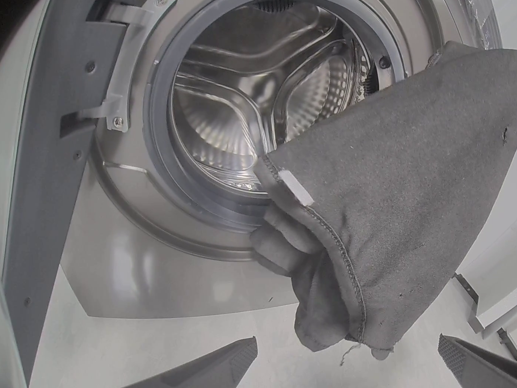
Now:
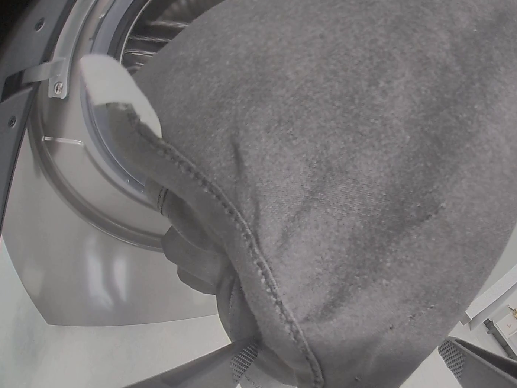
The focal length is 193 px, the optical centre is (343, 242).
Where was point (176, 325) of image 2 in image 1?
[211, 319]
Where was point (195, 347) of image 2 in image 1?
[227, 339]
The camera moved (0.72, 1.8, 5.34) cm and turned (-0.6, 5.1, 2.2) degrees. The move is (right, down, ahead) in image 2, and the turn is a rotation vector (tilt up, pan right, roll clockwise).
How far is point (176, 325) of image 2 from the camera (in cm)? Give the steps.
In image 1: (211, 319)
Lens distortion: too large to triangulate
Estimated depth ~ 30.2 cm
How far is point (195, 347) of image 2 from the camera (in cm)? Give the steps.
In image 1: (227, 339)
Lens distortion: too large to triangulate
Estimated depth ~ 30.6 cm
